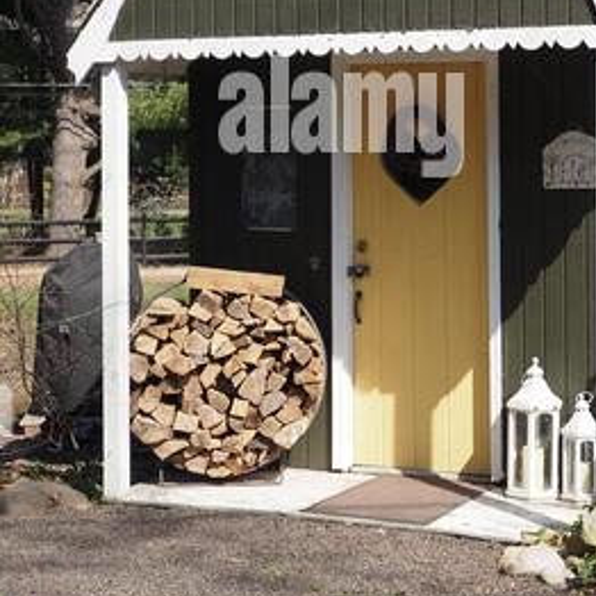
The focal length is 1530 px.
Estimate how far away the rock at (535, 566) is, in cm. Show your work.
Edge pixels: (500, 556), (571, 575)
Physical size ≈ 35.4 cm
Size in pixels = √((571 - 500)² + (575 - 556)²) = 73 px
Distance = focal length · physical size / size in pixels = 1530 · 35.4 / 73 = 741.9 cm
